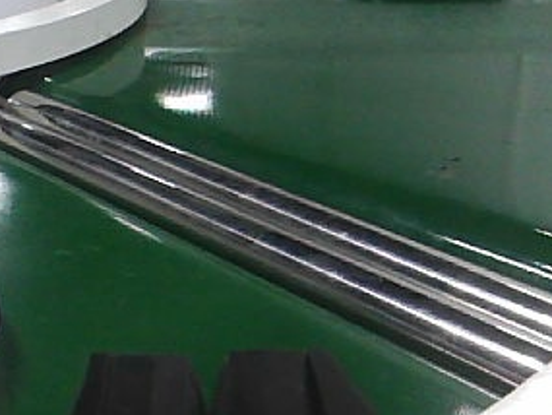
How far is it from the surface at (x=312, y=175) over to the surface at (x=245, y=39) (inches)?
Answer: 11.3
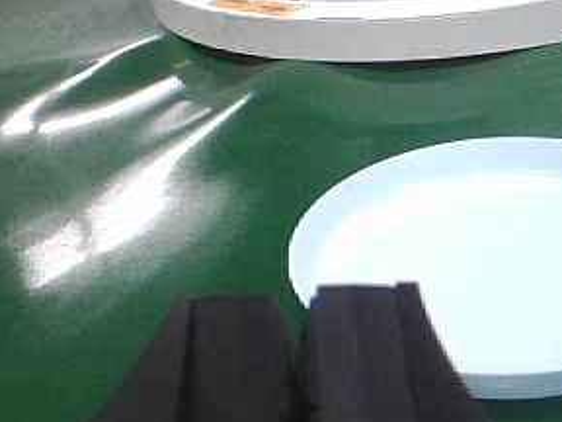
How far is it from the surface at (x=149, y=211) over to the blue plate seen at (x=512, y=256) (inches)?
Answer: 7.9
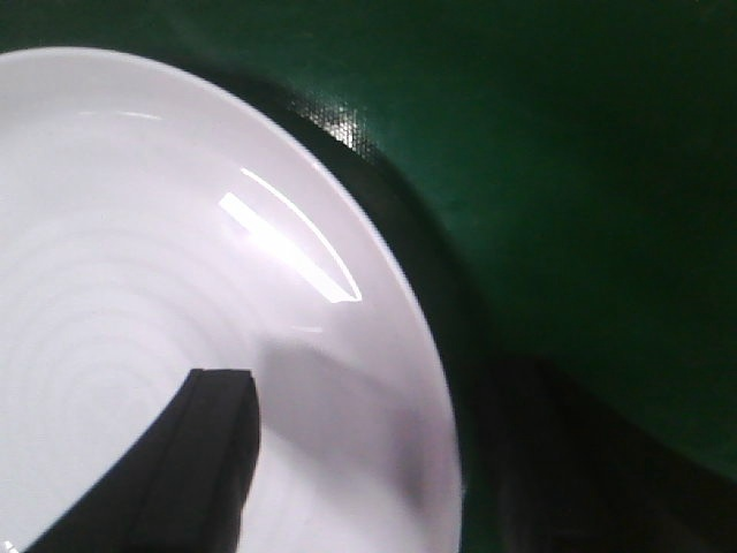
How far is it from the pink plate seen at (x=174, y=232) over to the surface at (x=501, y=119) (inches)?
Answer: 3.3
